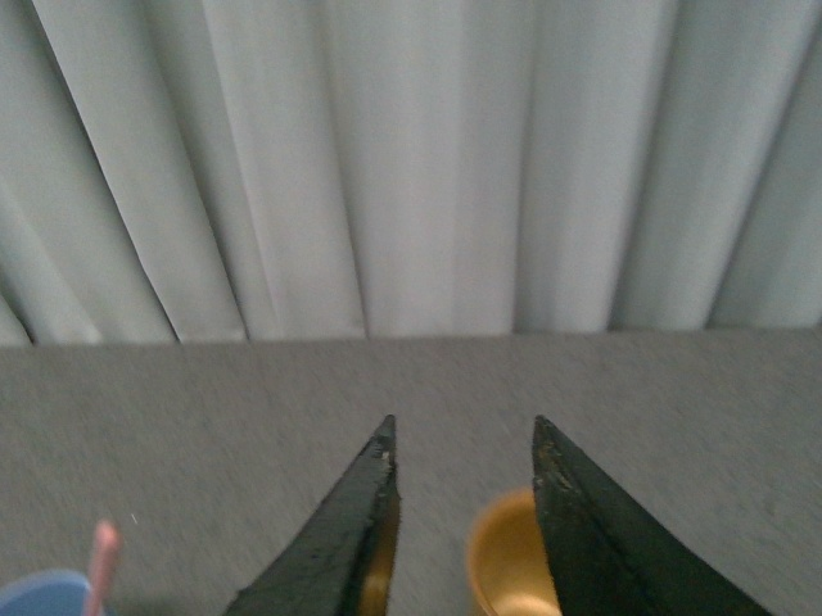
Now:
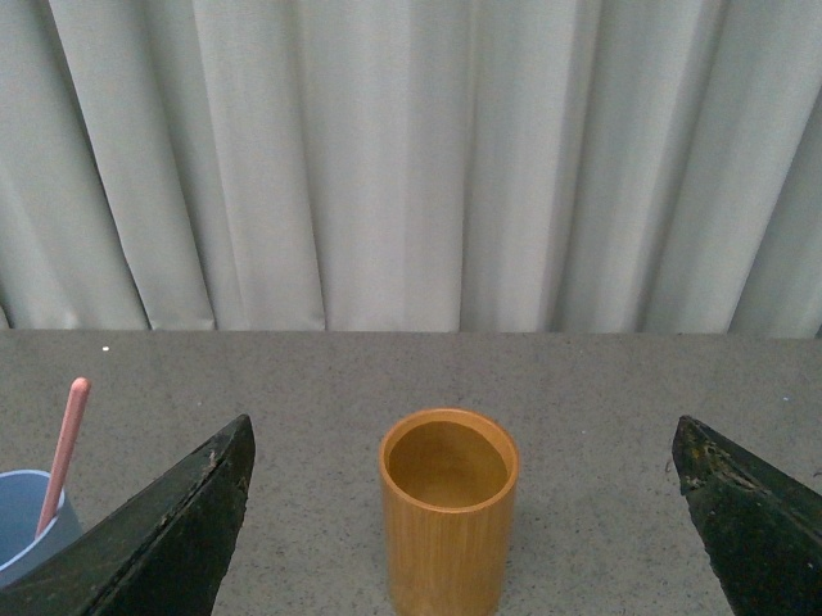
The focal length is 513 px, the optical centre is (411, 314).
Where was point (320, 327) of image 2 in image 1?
[360, 335]
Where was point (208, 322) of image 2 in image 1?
[239, 333]
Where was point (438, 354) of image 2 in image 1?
[493, 365]
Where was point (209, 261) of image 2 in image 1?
[236, 268]
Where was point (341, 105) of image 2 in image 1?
[378, 90]
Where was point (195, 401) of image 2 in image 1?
[234, 431]
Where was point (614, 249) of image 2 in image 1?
[691, 239]
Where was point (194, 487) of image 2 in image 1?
on the gripper
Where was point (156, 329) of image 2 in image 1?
[184, 342]
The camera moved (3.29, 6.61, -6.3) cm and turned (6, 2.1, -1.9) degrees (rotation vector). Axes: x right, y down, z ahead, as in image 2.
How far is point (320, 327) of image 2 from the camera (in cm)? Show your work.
Match in image 1: (360, 335)
Lens distortion: small
Without the rotation = (360, 335) rotated by (-6, -2.1, 1.9) degrees = (339, 387)
Shift in y = 387 − 327 = 60 px
Pixels from centre = 387 − 314 = 73 px
Depth = (focal length × move down − pixels from centre × move ahead) ÷ shift = (513 × 6.61 − 73 × (-6.3)) ÷ 60 = (3390.93 − (-459.9)) ÷ 60 = 3850.83 ÷ 60 = 64.2 cm
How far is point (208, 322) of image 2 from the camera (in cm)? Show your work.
Match in image 1: (239, 333)
Lens distortion: small
Without the rotation = (239, 333) rotated by (-6, -2.1, 1.9) degrees = (215, 382)
Shift in y = 382 − 322 = 60 px
Pixels from centre = 382 − 314 = 68 px
Depth = (focal length × move down − pixels from centre × move ahead) ÷ shift = (513 × 6.61 − 68 × (-6.3)) ÷ 60 = (3390.93 − (-428.4)) ÷ 60 = 3819.33 ÷ 60 = 63.7 cm
